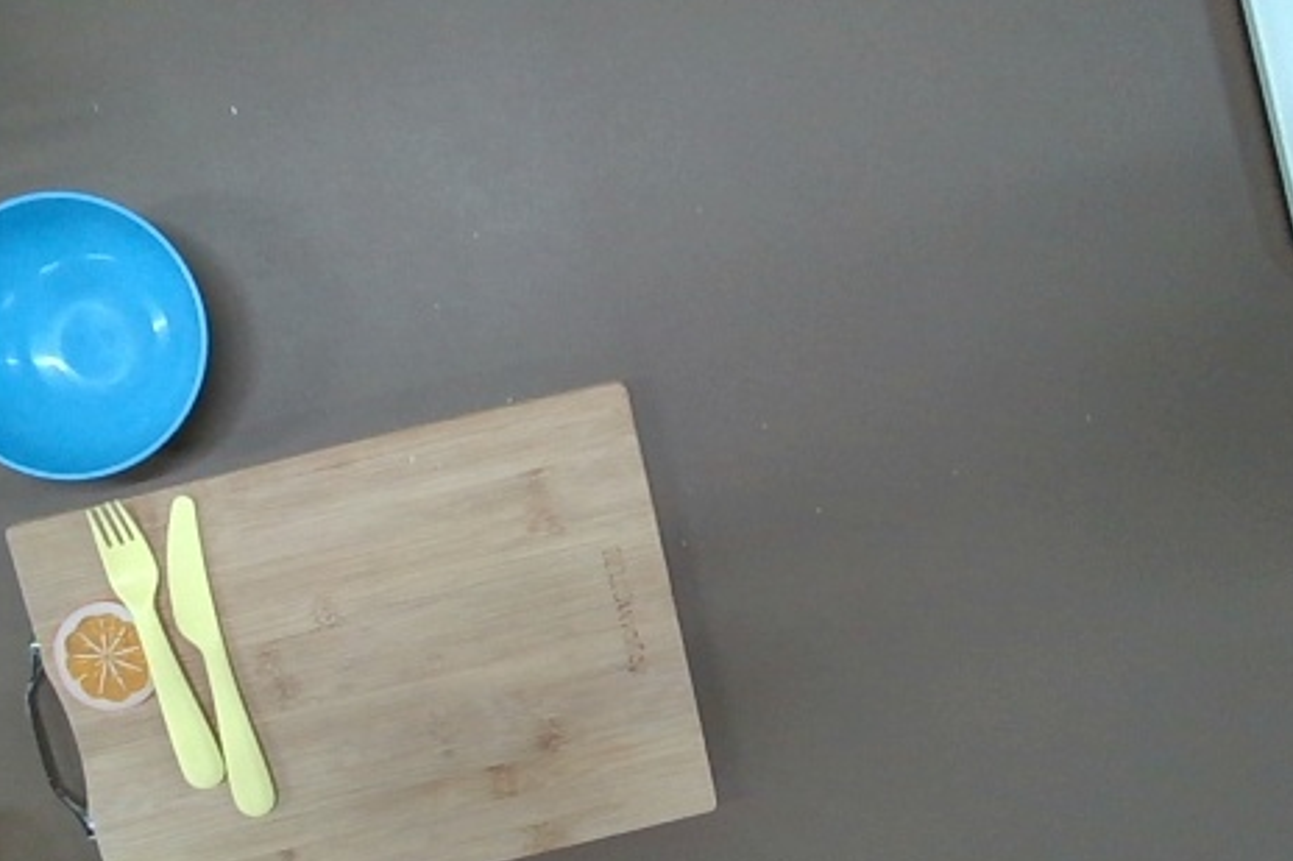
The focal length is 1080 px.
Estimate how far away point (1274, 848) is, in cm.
60.5
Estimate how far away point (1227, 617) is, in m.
0.590
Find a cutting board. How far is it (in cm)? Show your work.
Position in the image: (447, 600)
Opposite edges: (75, 732), (670, 596)
Span in pixels = sqrt((670 - 75)^2 + (732 - 596)^2) = 610 px
Physical span ≈ 32.1 cm
Distance from the camera = focal length * physical span / span in pixels = 1080 * 32.1 / 610 = 56.8 cm
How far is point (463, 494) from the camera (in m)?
0.559
